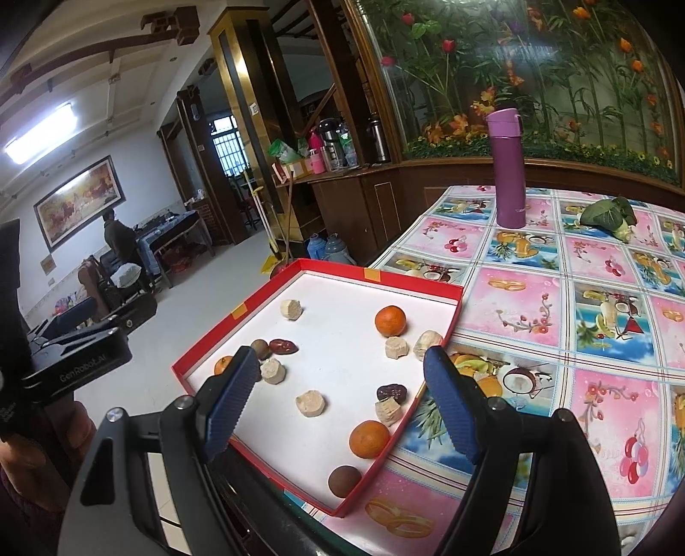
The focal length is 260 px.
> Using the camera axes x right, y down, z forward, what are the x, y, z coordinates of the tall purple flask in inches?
10.7, -10.1, 12.3
